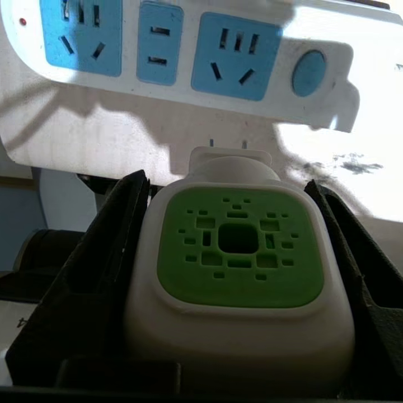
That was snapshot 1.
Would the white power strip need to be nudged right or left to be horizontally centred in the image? Left.
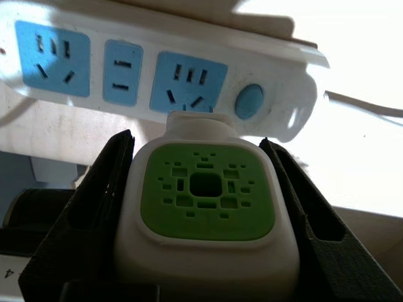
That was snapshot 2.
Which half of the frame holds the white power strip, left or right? Left.
